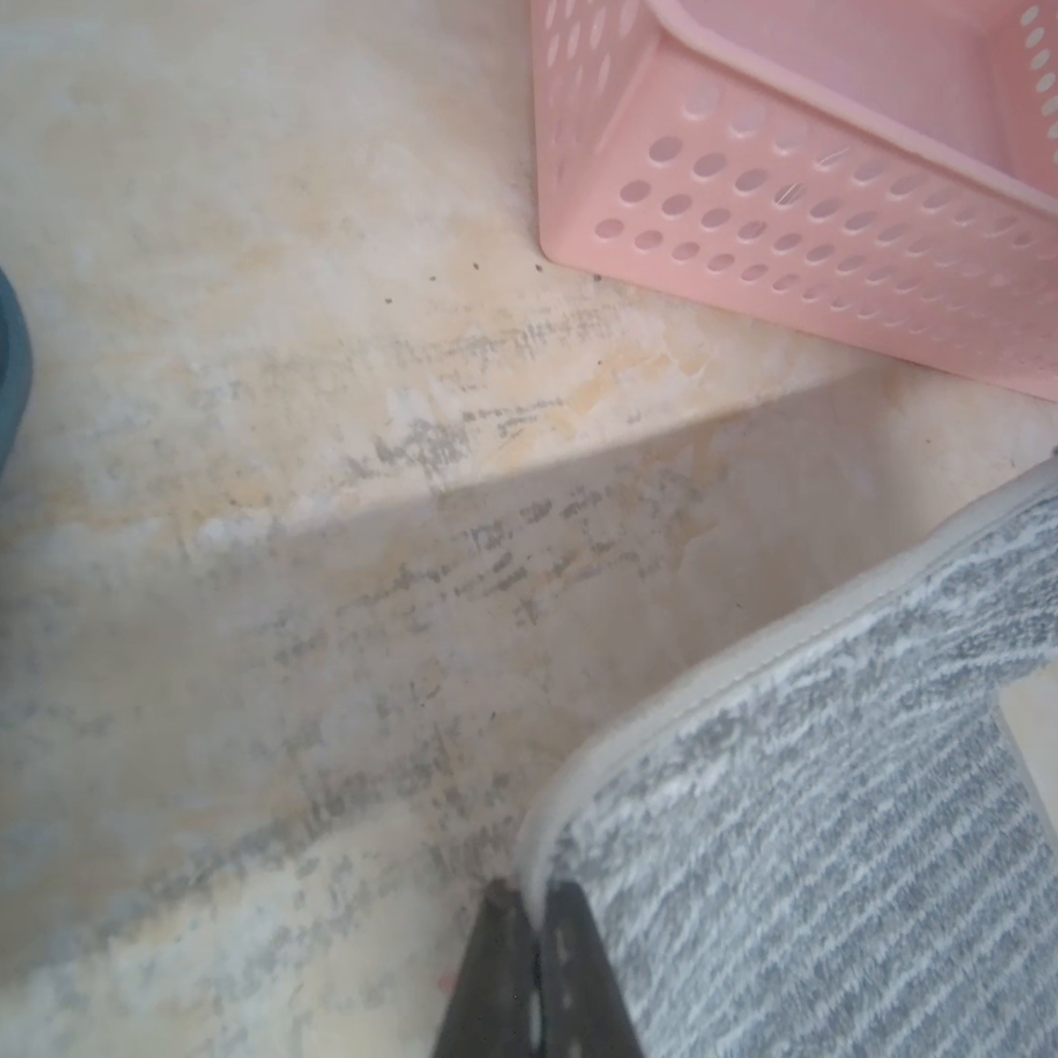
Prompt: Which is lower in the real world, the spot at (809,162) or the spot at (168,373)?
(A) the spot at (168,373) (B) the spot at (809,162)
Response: A

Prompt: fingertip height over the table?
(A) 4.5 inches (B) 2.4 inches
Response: B

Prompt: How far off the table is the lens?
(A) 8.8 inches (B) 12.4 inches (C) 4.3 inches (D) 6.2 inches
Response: D

